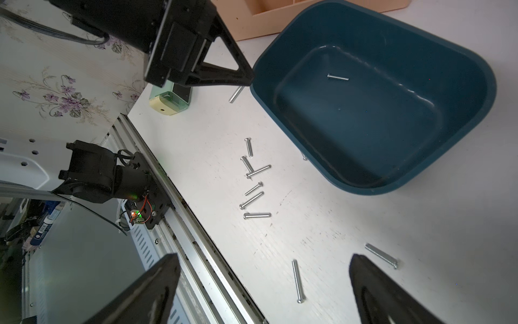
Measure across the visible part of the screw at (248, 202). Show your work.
Physical size ≈ 4.5 cm
Edges: (239, 208), (264, 193)
Size in pixels = sqrt((264 - 239)^2 + (208 - 193)^2) = 29 px
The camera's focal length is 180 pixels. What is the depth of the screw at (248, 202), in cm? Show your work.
Depth = focal length * physical size / size in pixels = 180 * 4.5 / 29 = 27.9 cm
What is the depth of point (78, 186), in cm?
29.2
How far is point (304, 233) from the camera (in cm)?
24.5
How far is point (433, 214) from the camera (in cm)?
19.3
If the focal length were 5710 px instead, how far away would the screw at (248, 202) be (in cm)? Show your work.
Depth = focal length * physical size / size in pixels = 5710 * 4.5 / 29 = 886.0 cm
